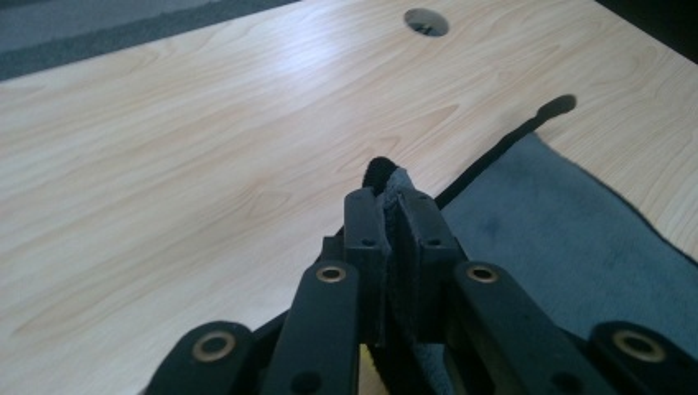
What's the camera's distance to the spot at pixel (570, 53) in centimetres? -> 38.3 centimetres
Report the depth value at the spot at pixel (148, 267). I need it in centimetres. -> 20.1 centimetres
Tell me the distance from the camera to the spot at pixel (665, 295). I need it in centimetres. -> 23.8 centimetres
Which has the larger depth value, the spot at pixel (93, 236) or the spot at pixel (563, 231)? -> the spot at pixel (563, 231)
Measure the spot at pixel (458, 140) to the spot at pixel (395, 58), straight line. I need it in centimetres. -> 10.5 centimetres
